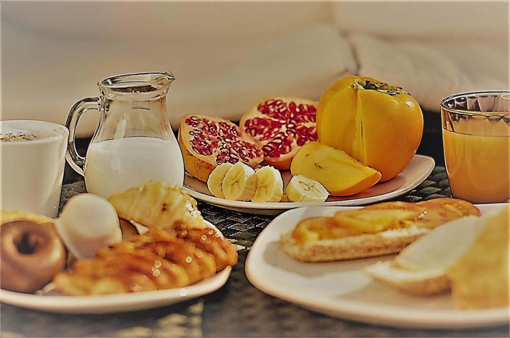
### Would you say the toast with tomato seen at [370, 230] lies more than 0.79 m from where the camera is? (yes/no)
no

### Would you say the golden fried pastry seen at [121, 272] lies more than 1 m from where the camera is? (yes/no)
no

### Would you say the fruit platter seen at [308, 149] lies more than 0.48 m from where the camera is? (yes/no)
yes

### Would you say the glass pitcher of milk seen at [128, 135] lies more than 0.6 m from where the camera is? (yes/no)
yes

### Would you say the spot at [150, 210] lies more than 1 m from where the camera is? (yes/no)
no

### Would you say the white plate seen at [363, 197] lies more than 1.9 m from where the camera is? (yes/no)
no

